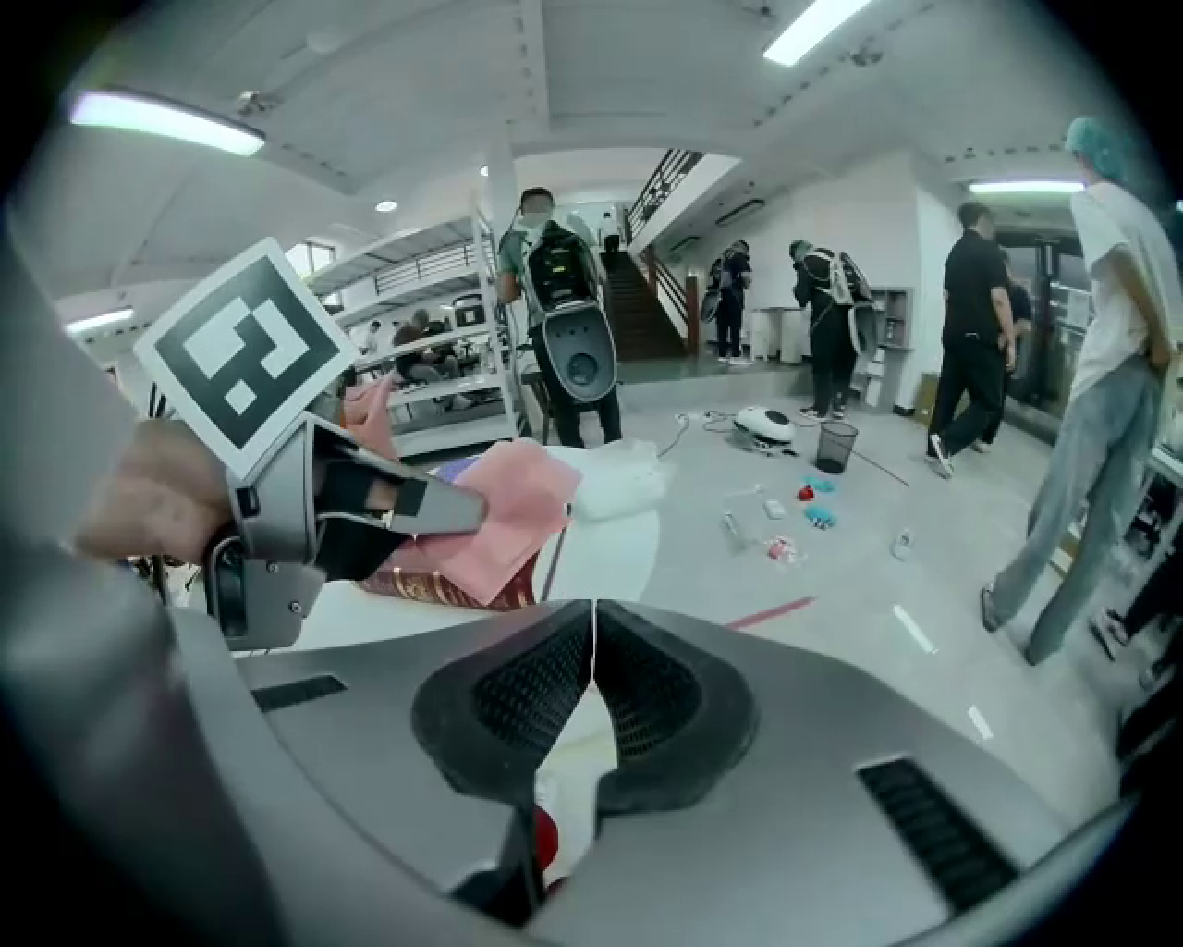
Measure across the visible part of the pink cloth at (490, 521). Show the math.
Physical size ~ 11.1 cm
Edge pixels: (440, 572), (553, 459)
Size in the image = sqrt((553 - 440)**2 + (572 - 459)**2) = 160 px
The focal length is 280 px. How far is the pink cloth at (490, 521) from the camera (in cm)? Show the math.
Depth = focal length * physical size / size in the image = 280 * 11.1 / 160 = 19.4 cm
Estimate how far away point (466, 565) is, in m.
0.167
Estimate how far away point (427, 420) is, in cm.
280.9
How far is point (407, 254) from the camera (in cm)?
187.4
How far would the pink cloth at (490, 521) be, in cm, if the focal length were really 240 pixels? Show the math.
Depth = focal length * physical size / size in the image = 240 * 11.1 / 160 = 16.6 cm
